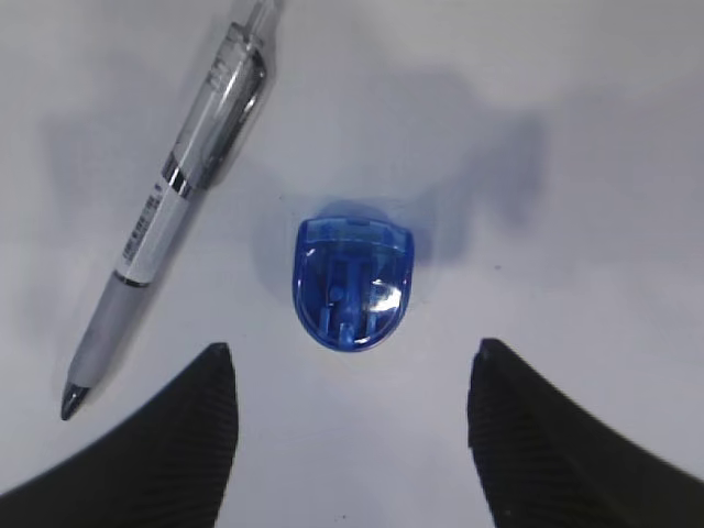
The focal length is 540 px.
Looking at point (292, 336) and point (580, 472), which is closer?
point (580, 472)

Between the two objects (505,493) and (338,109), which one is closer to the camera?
(505,493)

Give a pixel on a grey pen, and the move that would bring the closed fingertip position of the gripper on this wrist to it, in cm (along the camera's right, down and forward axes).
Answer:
(177, 210), offset (-5.3, -3.5, 4.6)

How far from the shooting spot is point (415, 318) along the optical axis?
0.599 ft

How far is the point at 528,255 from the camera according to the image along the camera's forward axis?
178mm

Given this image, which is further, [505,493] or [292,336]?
[292,336]

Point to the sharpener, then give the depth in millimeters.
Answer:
(352,282), 164 millimeters

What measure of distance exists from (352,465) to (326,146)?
0.368 ft

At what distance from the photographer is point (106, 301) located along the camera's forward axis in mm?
171

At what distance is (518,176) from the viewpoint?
173mm

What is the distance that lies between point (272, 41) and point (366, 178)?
0.051 metres

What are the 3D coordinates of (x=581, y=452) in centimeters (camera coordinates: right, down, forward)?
(3.2, 2.9, 7.6)

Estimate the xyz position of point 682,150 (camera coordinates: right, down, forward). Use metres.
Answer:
(0.103, -0.029, 0.171)

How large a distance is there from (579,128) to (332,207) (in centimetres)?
8.1

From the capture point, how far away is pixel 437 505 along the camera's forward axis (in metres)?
0.196

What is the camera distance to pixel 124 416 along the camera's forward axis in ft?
0.619

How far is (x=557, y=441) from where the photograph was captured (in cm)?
7.9

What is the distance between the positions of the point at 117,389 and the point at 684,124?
0.205 m

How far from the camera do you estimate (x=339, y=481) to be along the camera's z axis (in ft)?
0.638
